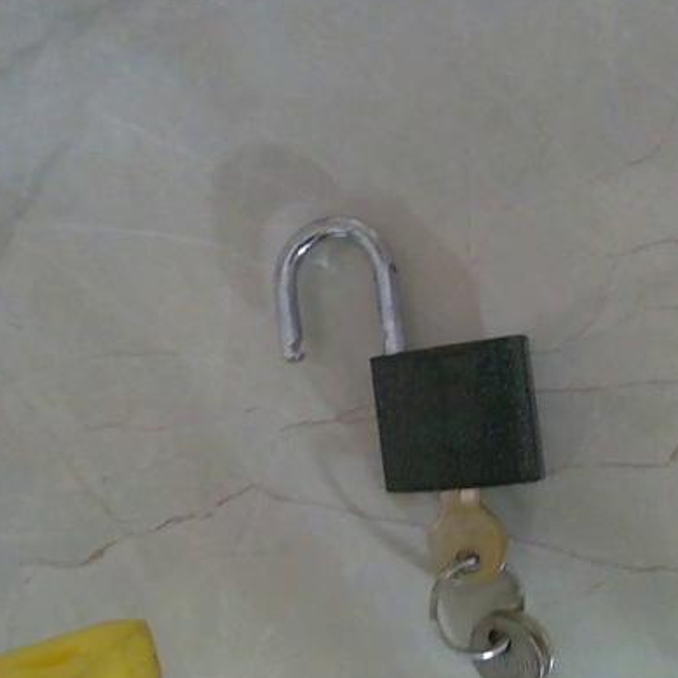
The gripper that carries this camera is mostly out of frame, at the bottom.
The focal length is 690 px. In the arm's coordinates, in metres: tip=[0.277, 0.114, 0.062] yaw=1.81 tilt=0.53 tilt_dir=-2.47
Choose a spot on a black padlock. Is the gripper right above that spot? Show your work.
Black padlock: pixel (455, 405)
Where the gripper would land: (478, 578)
Error right in the picture ≈ -0.003 m
Error up in the picture ≈ 0.035 m
Picture right, in the arm's axes = (cos(yaw), sin(yaw)) = (cos(1.81), sin(1.81)) = (-0.237, 0.972)
Picture up, in the arm's axes = (-sin(yaw), cos(yaw)) = (-0.972, -0.237)
Move = error right × picture right + error up × picture up = -0.003 × (-0.237, 0.972) + 0.035 × (-0.972, -0.237) = (-0.033, -0.011) m
Target = tip + move = (0.277, 0.114) + (-0.033, -0.011) = (0.244, 0.103) m
Length of the move = √((-0.033)² + (-0.011)²) = 0.035 m
Lined up (within 0.02 m)? 0.035 ≥ 0.02, so no
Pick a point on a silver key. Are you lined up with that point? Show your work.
Silver key: pixel (518, 673)
Where the gripper would land: (478, 578)
Error right in the picture ≈ 0.007 m
Error up in the picture ≈ -0.020 m
Picture right, in the arm's axes = (cos(yaw), sin(yaw)) = (cos(1.81), sin(1.81)) = (-0.237, 0.972)
Picture up, in the arm's axes = (-sin(yaw), cos(yaw)) = (-0.972, -0.237)
Move = error right × picture right + error up × picture up = 0.007 × (-0.237, 0.972) + (-0.020) × (-0.972, -0.237) = (0.018, 0.012) m
Target = tip + move = (0.277, 0.114) + (0.018, 0.012) = (0.295, 0.126) m
Length of the move = √(0.018² + 0.012²) = 0.022 m
Lined up (within 0.02 m)? 0.022 ≥ 0.02, so no
